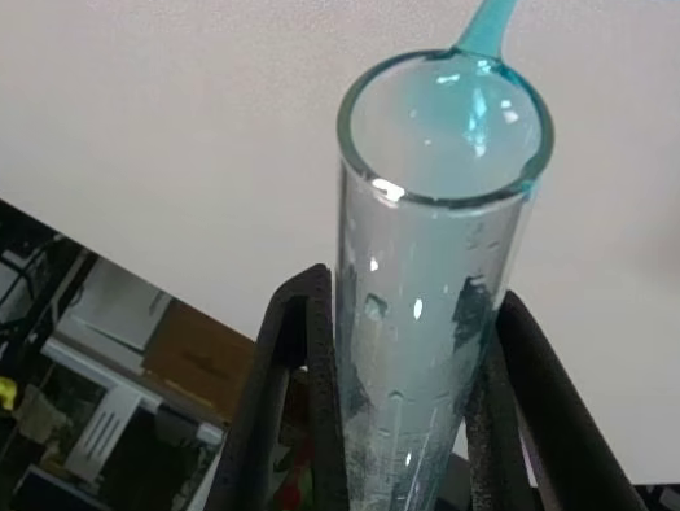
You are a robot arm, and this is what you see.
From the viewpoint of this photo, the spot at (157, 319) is 106.2 inches away.
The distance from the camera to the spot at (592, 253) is 9.0 inches.
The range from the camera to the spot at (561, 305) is 10.3 inches.
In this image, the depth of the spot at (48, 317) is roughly 86.3 inches.
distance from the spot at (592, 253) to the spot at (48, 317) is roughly 84.4 inches
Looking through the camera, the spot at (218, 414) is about 98.2 inches away.
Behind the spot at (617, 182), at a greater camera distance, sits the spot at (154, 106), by 3.1 inches.
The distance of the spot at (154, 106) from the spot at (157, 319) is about 98.2 inches.
